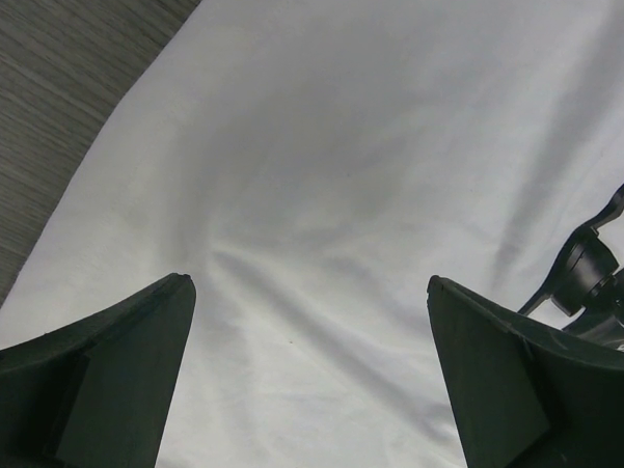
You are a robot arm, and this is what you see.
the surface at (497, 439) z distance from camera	93 mm
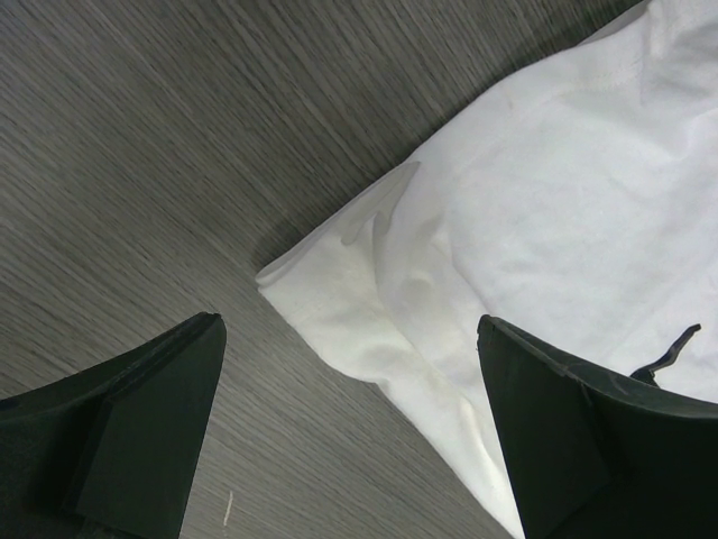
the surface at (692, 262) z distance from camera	241 mm
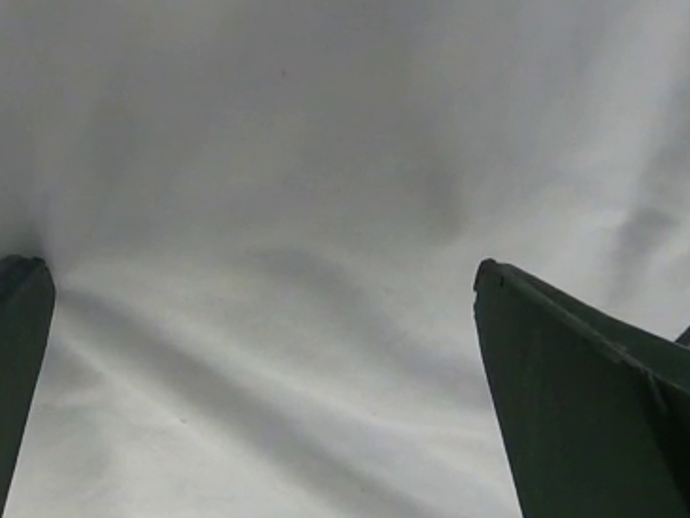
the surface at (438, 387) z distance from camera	190 mm
